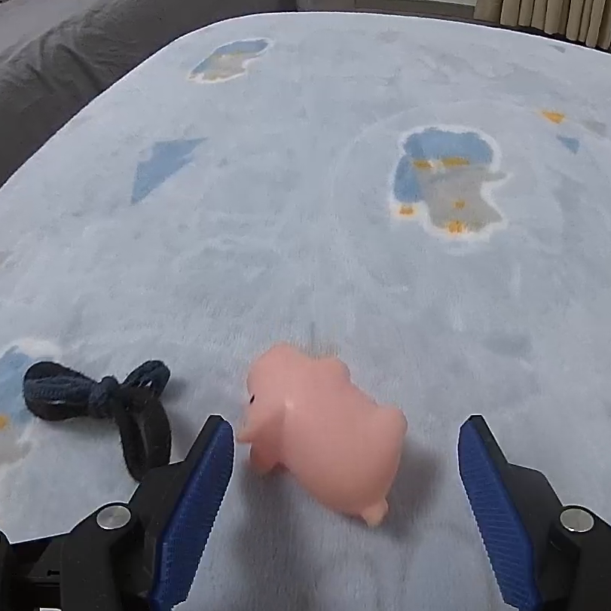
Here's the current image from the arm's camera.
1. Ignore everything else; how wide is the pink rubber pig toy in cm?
2.9 centimetres.
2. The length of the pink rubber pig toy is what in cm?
4.2 centimetres.
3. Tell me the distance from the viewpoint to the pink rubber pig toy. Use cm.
10.7 centimetres.
